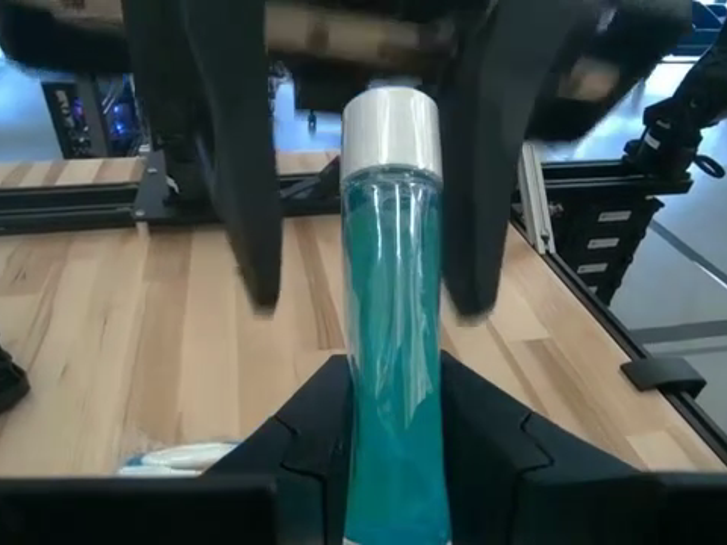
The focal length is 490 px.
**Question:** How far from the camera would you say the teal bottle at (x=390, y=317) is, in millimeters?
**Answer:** 88mm.

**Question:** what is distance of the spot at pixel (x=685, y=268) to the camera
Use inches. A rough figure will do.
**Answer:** It's roughly 82in from the lens.

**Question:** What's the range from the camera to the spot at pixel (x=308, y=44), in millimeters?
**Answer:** 134mm or so.

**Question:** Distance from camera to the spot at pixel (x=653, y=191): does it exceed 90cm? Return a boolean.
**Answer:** False

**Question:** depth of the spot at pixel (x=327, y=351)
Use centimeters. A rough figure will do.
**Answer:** Looks like 40cm.

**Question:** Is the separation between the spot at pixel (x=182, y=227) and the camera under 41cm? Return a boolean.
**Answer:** False

